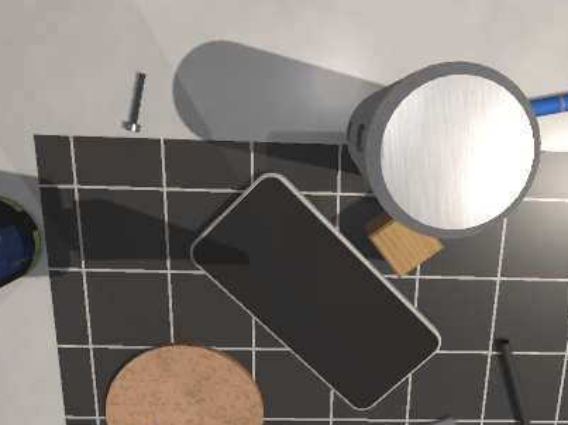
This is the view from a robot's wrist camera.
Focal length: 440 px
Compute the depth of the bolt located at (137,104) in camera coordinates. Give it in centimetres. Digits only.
26.1
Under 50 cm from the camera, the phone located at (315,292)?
Yep
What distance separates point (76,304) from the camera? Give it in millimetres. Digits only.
295
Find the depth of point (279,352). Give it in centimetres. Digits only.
29.0
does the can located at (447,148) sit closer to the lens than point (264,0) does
Yep
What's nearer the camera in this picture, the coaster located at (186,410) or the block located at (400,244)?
block
